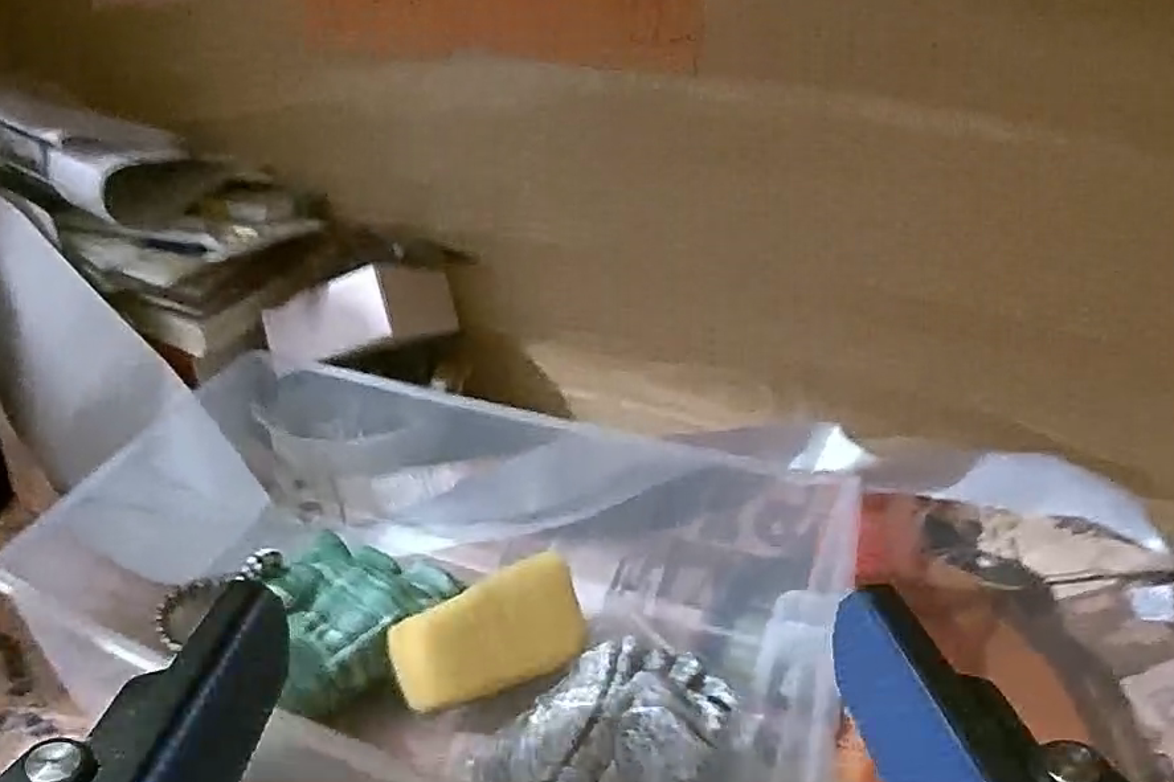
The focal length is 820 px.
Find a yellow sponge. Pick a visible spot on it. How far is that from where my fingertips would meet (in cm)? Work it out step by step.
Where the fingertips would meet: at (569, 613), depth ≈ 12.9 cm
Yellow sponge: at (516, 623), depth ≈ 26.0 cm
Ahead = object depth - fingertip depth = 26.0 - 12.9 = 13.1 cm
Right of the fingertips ≈ -1.6 cm
Down from the fingertips ≈ 4.1 cm
Distance = √(ahead² + right² + down²) = √(13.1² + (-1.6)² + 4.1²) = 13.8 cm
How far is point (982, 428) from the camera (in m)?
0.35
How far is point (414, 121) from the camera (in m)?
0.39
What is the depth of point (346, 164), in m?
0.41
